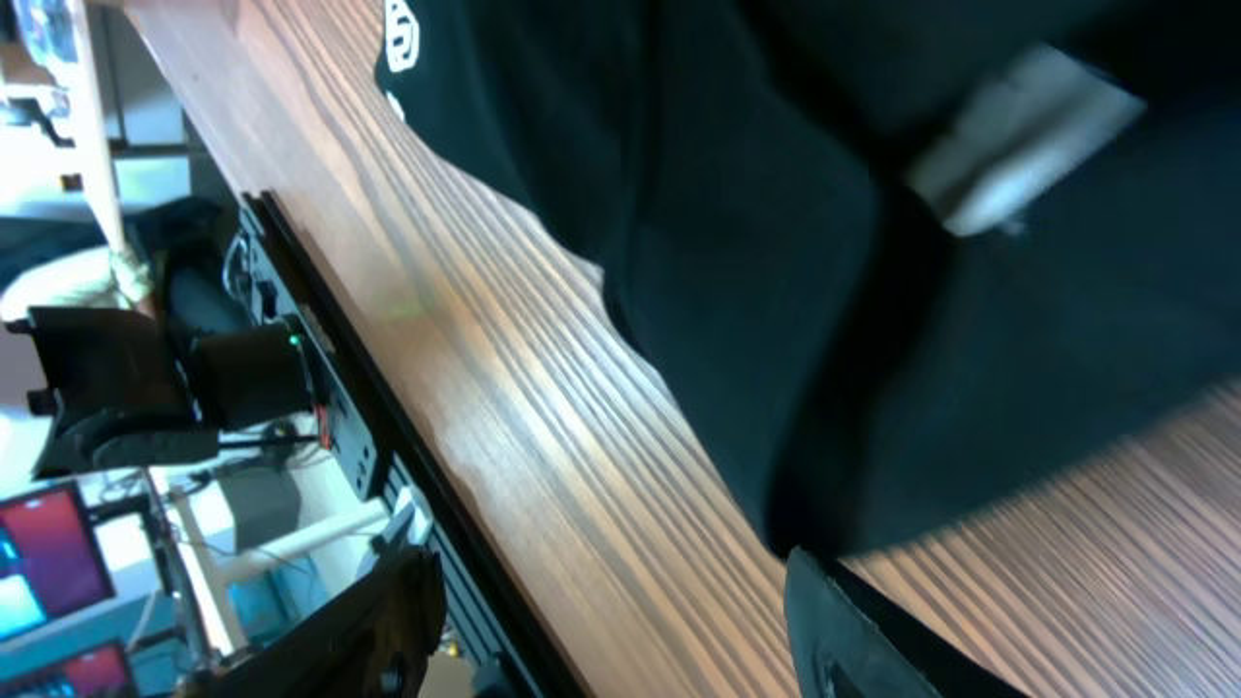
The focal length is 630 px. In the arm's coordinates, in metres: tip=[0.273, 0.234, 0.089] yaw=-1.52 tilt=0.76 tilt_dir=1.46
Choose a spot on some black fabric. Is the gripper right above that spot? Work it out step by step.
Black fabric: pixel (782, 86)
Where the gripper would land: (881, 391)
Offset right in the picture ≈ -0.031 m
Offset up in the picture ≈ 0.076 m
Picture right, in the arm's axes = (cos(yaw), sin(yaw)) = (cos(-1.52), sin(-1.52)) = (0.051, -0.999)
Picture up, in the arm's axes = (-sin(yaw), cos(yaw)) = (0.999, 0.051)
Move = offset right × picture right + offset up × picture up = -0.031 × (0.051, -0.999) + 0.076 × (0.999, 0.051) = (0.074, 0.035) m
New position = tip + move = (0.273, 0.234) + (0.074, 0.035) = (0.347, 0.269) m
Distance to move = √(0.074² + 0.035²) = 0.082 m
Lined up (within 0.02 m)? 0.082 ≥ 0.02, so no
